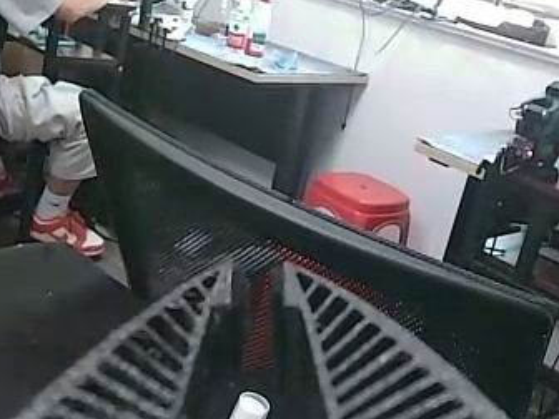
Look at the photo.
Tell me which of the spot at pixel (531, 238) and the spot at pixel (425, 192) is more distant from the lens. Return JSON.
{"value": "spot at pixel (425, 192)"}
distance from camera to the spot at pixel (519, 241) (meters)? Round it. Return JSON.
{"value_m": 1.2}
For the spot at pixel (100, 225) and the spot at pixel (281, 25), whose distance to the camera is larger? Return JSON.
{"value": "spot at pixel (281, 25)"}
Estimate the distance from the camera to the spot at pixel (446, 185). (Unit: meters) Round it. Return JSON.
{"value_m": 2.0}
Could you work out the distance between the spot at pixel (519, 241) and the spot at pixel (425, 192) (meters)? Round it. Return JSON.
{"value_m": 0.9}
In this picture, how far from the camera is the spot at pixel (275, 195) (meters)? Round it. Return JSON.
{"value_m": 0.6}
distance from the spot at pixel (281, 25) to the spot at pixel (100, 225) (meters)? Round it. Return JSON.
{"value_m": 0.9}
